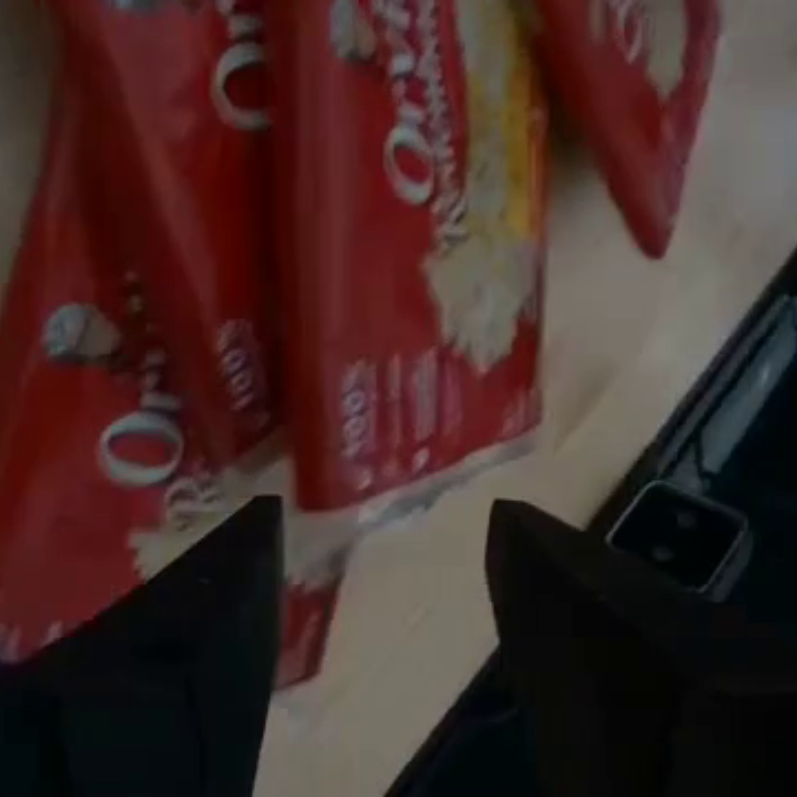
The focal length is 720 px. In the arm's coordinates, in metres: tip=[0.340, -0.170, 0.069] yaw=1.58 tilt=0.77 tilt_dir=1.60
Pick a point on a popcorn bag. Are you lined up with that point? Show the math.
Popcorn bag: pixel (169, 54)
Where the gripper would land if it went straight down: (310, 490)
Error right in the picture ≈ -0.007 m
Error up in the picture ≈ 0.069 m
Picture right, in the arm's axes = (cos(yaw), sin(yaw)) = (cos(1.58), sin(1.58)) = (-0.009, 1.000)
Picture up, in the arm's axes = (-sin(yaw), cos(yaw)) = (-1.000, -0.009)
Move = error right × picture right + error up × picture up = -0.007 × (-0.009, 1.000) + 0.069 × (-1.000, -0.009) = (-0.069, -0.008) m
Target = tip + move = (0.340, -0.170) + (-0.069, -0.008) = (0.271, -0.178) m
Length of the move = √((-0.069)² + (-0.008)²) = 0.069 m
Lined up (within 0.02 m)? 0.069 ≥ 0.02, so no
